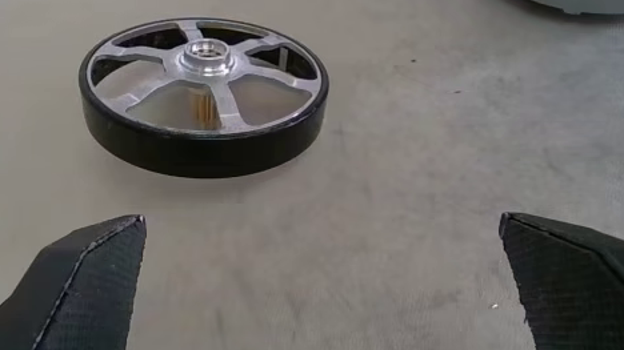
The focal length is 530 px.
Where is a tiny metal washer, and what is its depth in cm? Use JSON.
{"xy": [206, 55], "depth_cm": 17.1}
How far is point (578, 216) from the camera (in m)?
0.15
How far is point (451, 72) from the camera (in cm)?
19.3
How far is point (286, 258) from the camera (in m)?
0.15
